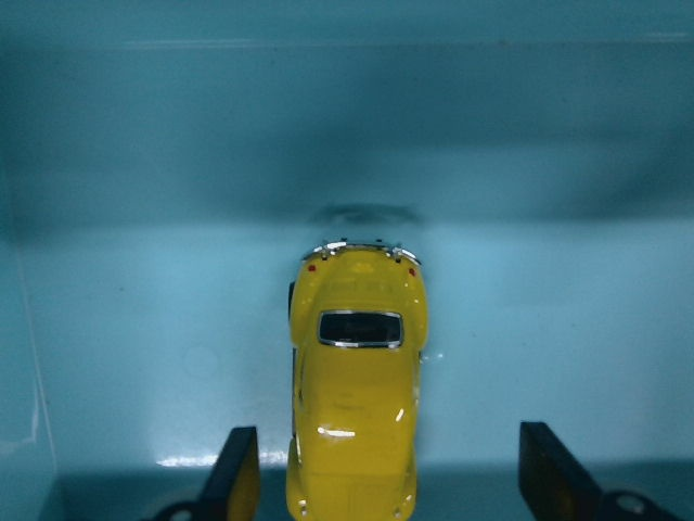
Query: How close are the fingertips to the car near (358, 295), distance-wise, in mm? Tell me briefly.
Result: Measured from the fingertips, the car near (358, 295) is 50 mm away.
